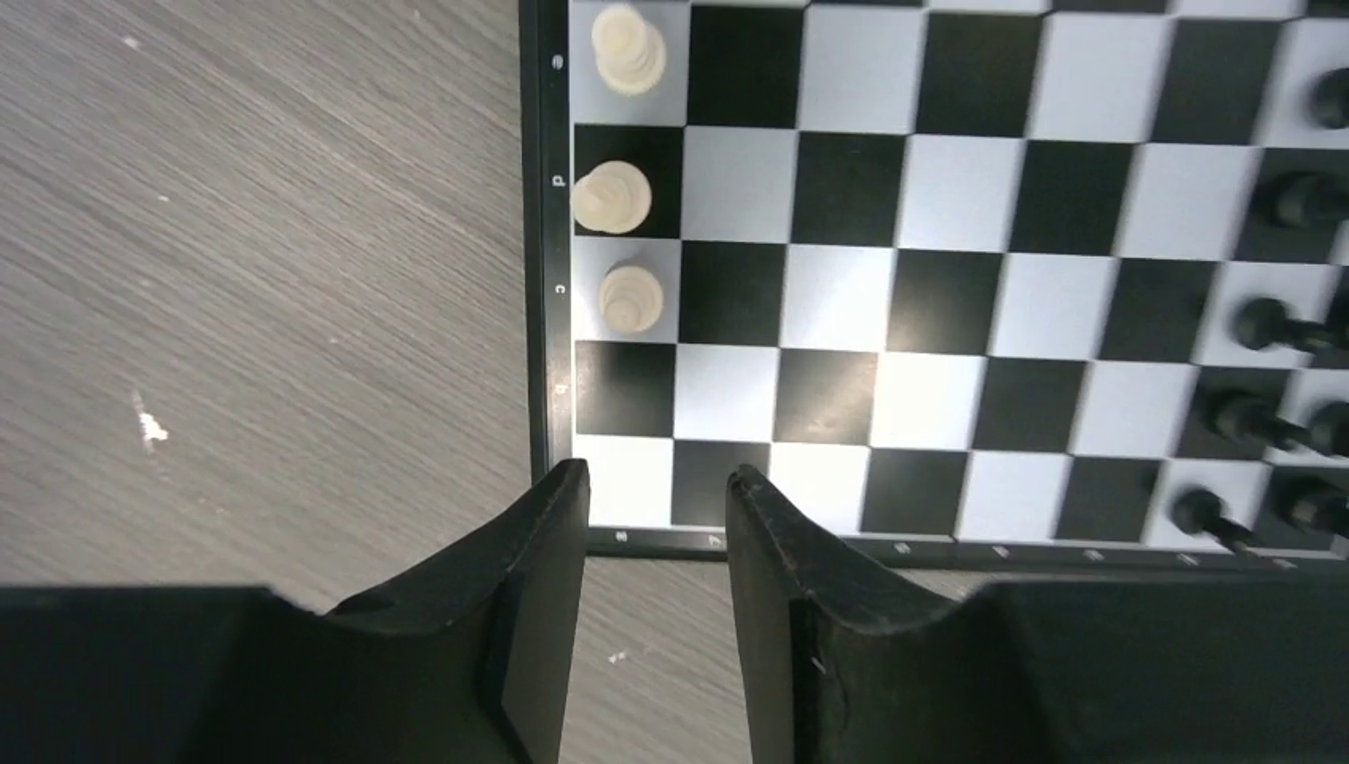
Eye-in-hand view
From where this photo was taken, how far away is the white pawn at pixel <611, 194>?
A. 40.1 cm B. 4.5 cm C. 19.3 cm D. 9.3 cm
C
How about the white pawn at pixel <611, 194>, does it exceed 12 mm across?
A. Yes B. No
A
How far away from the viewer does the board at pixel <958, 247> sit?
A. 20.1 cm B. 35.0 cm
A
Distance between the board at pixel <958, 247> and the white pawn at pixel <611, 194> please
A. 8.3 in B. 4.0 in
B
